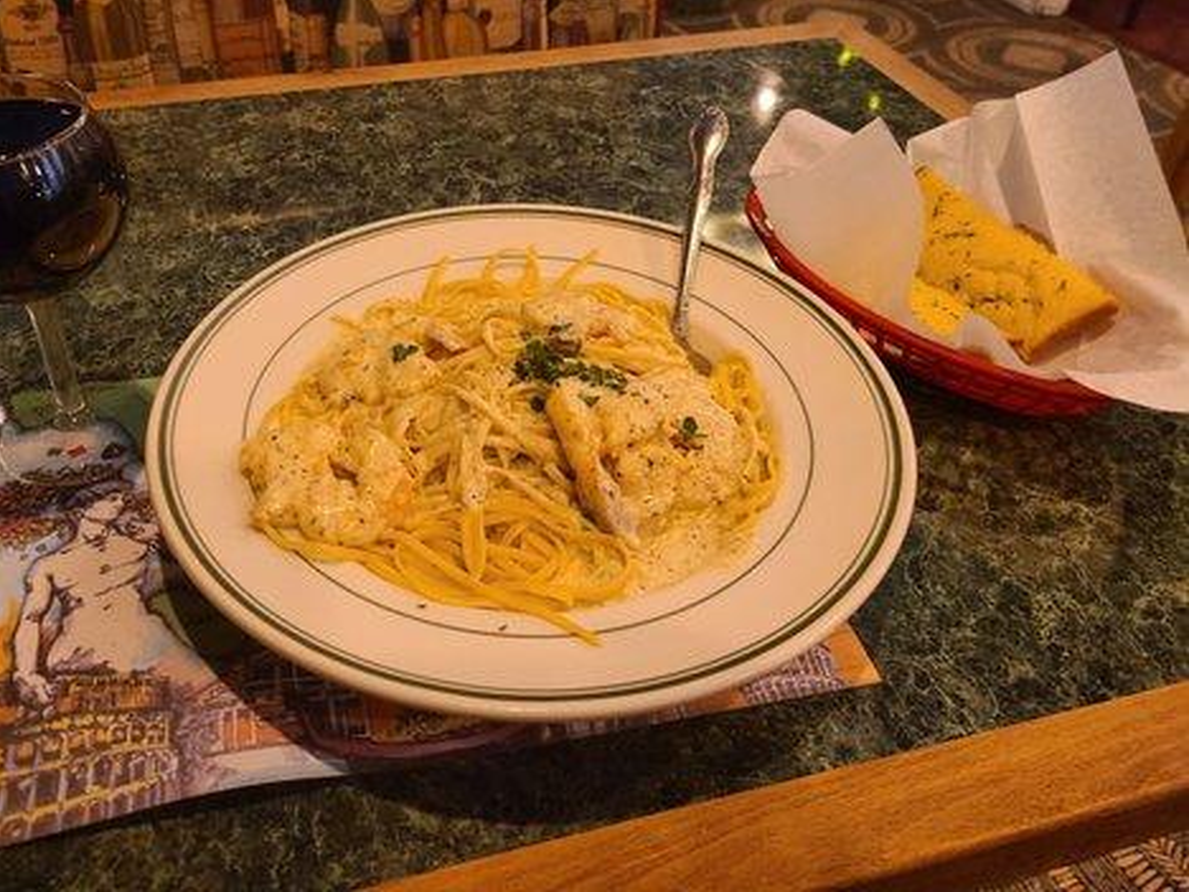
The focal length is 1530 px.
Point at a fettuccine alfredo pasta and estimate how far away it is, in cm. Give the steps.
Pixel: (517, 446)
Endpoints: (247, 440), (776, 456)
Size in the image = sqrt((776 - 247)^2 + (456 - 440)^2) = 529 px
Actual size: about 20.5 cm
Depth = focal length * actual size / size in the image = 1530 * 20.5 / 529 = 59.3 cm
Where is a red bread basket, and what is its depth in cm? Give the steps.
Pixel: (931, 351)
Endpoints: (748, 219), (1088, 412)
Size in the image = sqrt((1088 - 748)^2 + (412 - 219)^2) = 391 px
Actual size: about 16.7 cm
Depth = focal length * actual size / size in the image = 1530 * 16.7 / 391 = 65.3 cm
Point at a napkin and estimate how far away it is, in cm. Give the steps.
Pixel: (1027, 184)
Endpoints: (763, 153), (1185, 265)
Size in the image = sqrt((1185 - 763)^2 + (265 - 153)^2) = 437 px
Actual size: about 20.9 cm
Depth = focal length * actual size / size in the image = 1530 * 20.9 / 437 = 73.2 cm
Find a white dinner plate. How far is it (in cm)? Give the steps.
Pixel: (519, 649)
Endpoints: (146, 451), (908, 504)
Size in the image = sqrt((908 - 146)^2 + (504 - 451)^2) = 764 px
Actual size: about 27.6 cm
Depth = focal length * actual size / size in the image = 1530 * 27.6 / 764 = 55.3 cm
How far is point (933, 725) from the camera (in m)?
0.55
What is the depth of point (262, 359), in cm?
62.7
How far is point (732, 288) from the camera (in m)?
0.68
